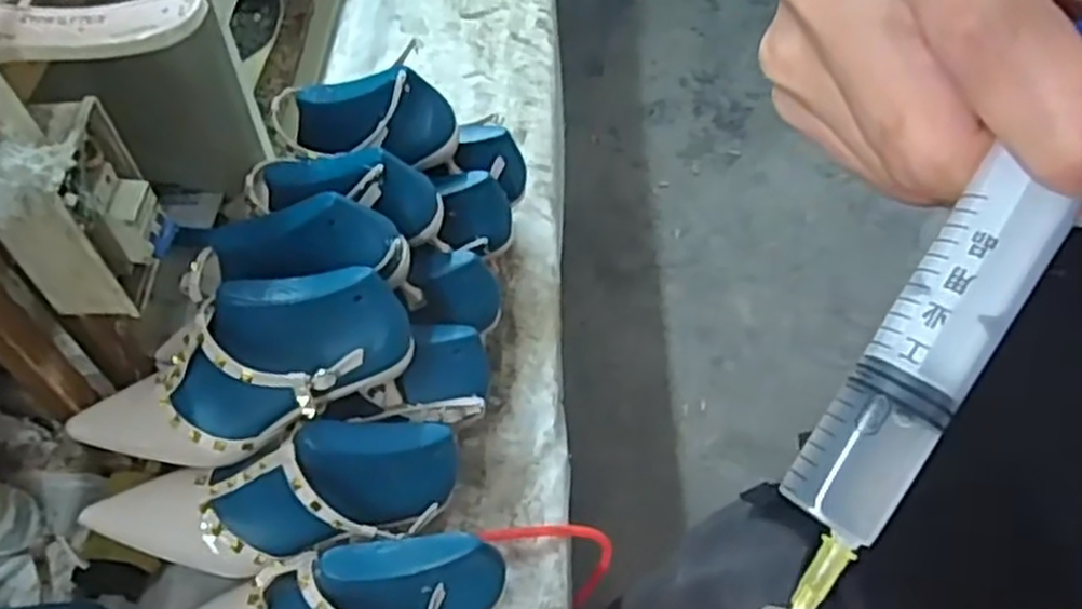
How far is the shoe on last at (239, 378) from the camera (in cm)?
61.9
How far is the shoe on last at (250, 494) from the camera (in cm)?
62.1
